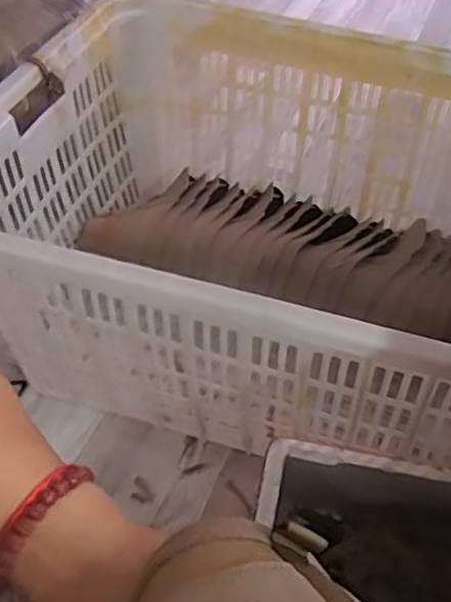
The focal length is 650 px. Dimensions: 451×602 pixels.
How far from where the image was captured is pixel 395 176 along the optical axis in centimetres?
115.1

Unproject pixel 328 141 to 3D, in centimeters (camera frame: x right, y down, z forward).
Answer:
(18.8, -29.4, 115.5)

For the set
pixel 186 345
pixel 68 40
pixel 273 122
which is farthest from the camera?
pixel 273 122

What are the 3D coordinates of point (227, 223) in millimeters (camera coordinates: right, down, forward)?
(5, -134, 1094)

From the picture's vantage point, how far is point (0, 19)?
1.073 m

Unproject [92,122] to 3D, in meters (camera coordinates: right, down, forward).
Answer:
(-0.219, -0.300, 1.084)

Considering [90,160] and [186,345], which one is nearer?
[186,345]

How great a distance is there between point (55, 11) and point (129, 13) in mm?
120

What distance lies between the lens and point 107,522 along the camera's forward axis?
0.329 metres

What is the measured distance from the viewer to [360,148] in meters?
1.148

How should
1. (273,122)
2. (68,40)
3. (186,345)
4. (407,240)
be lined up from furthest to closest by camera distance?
(273,122), (407,240), (68,40), (186,345)

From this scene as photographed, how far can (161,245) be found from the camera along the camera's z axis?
3.516 feet

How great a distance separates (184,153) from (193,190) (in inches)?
5.34

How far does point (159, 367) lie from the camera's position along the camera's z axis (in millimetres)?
803

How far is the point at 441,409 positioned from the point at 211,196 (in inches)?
23.28

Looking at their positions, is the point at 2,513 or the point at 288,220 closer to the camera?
the point at 2,513

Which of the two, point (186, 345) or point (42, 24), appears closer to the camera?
point (186, 345)

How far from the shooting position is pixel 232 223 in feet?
3.576

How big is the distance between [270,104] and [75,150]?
13.74 inches

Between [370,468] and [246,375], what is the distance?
7.25 inches

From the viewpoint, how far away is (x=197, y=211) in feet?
3.638

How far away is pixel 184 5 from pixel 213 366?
63.7cm

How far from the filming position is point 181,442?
3.241 feet
